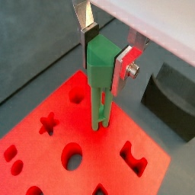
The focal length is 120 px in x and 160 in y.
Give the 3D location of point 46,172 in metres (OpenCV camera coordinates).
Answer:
(-0.076, 0.086, 0.184)

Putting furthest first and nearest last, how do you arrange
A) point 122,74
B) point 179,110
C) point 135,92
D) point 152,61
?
1. point 152,61
2. point 135,92
3. point 179,110
4. point 122,74

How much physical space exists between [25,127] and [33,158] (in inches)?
1.97

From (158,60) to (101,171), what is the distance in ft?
1.05

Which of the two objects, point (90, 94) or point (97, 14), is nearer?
point (90, 94)

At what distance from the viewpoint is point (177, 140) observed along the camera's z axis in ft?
0.83

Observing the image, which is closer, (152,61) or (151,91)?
(151,91)

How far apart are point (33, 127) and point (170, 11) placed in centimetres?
23.1

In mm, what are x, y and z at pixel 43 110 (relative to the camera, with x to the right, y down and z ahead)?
(-101, 18, 234)

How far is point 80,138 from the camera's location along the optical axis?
20.8 cm

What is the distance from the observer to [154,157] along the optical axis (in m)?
0.19

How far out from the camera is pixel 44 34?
345 mm

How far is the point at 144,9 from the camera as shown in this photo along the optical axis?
0.07 m

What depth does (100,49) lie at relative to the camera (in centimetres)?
12.8

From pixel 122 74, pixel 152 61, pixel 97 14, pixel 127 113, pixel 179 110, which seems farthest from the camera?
pixel 97 14

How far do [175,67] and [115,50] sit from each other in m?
0.32

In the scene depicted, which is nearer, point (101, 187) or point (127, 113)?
point (101, 187)

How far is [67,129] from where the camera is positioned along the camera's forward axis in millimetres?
216

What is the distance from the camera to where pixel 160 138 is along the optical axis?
257 mm

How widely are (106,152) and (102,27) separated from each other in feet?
1.24

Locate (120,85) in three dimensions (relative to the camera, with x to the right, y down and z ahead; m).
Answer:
(0.028, -0.010, 0.129)

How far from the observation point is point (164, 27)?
0.06 m

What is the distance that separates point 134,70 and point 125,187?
0.443 feet
